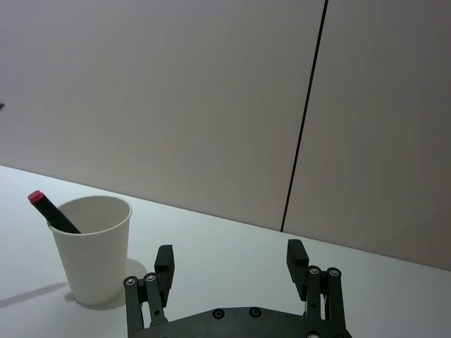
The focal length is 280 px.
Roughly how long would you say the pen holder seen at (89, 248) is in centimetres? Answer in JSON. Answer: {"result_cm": 12.9}
